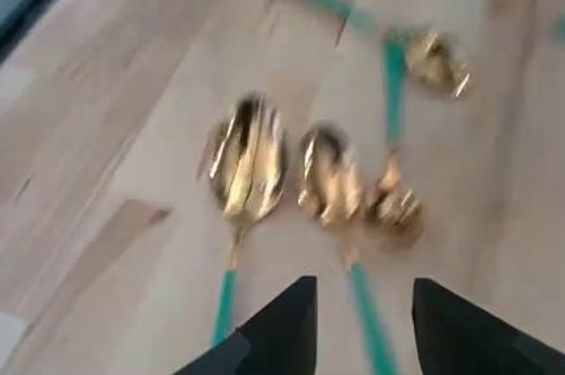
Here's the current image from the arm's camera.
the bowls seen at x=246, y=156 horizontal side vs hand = left
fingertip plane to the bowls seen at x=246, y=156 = 13.9 cm
